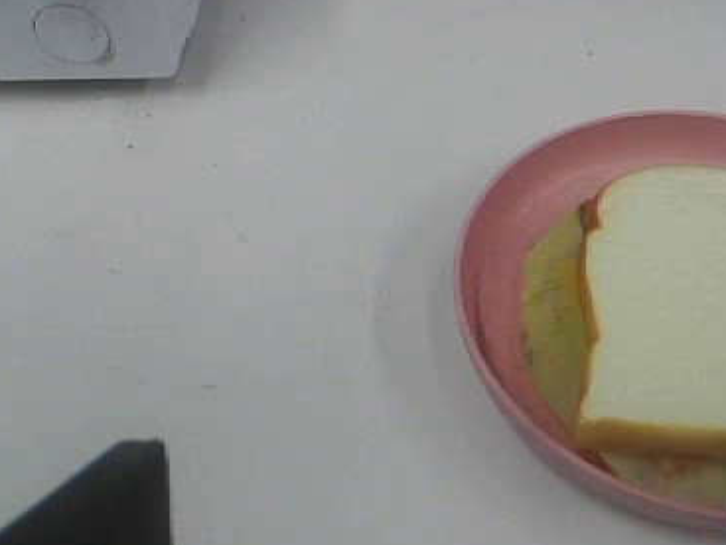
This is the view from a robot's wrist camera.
Camera-to-surface at (569, 342) range?
[a] 38.2 cm
[b] 76.8 cm
[c] 19.0 cm
[d] 9.4 cm
a

How far off is the surface at (360, 344) from the surface at (436, 222)?
[a] 1.9 cm
[b] 0.9 cm
[c] 3.8 cm
[d] 7.8 cm
d

how far between the surface at (569, 342) and the surface at (492, 224)
[a] 7.7 cm
[b] 4.0 cm
[c] 2.1 cm
[d] 1.1 cm
a

Not the pixel distance, the real one: how far is the surface at (190, 208) from the surface at (221, 24)?
[a] 2.4 cm
[b] 4.4 cm
[c] 14.4 cm
[d] 8.0 cm
c

